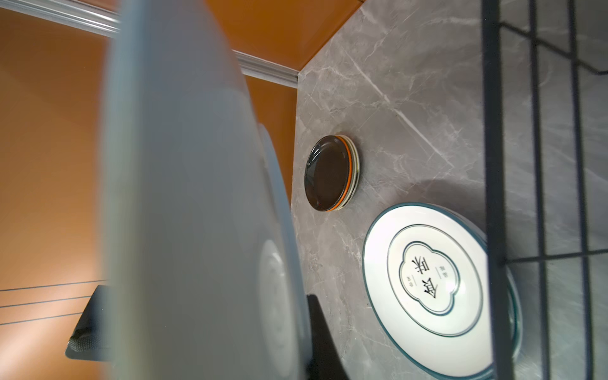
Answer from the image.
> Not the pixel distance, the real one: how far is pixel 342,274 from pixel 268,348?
roughly 40.9 centimeters
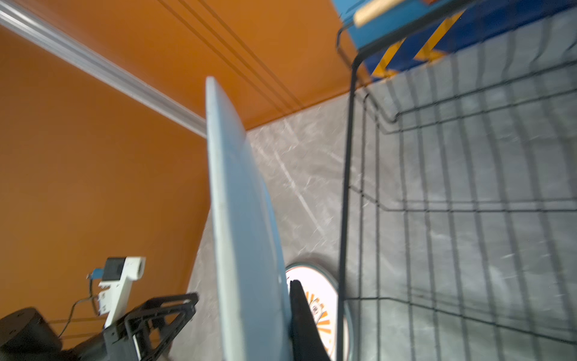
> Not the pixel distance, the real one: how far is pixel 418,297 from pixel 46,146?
roughly 85.3 centimeters
